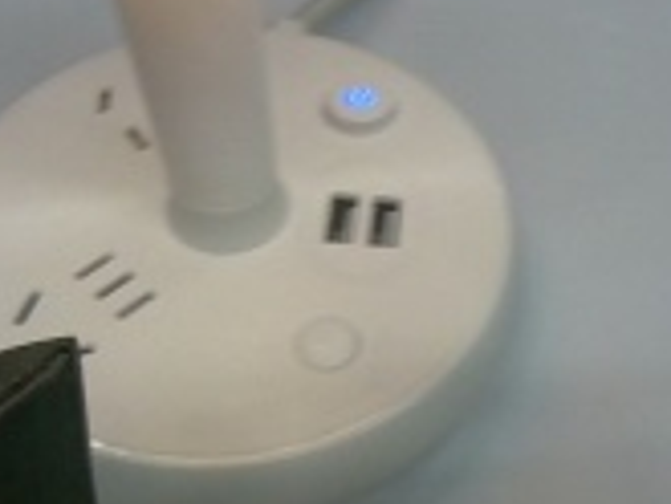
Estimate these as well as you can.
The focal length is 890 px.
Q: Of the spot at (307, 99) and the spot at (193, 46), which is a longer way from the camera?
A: the spot at (307, 99)
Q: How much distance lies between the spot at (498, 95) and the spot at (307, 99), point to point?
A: ~69 mm
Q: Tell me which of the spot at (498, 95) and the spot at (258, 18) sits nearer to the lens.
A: the spot at (258, 18)
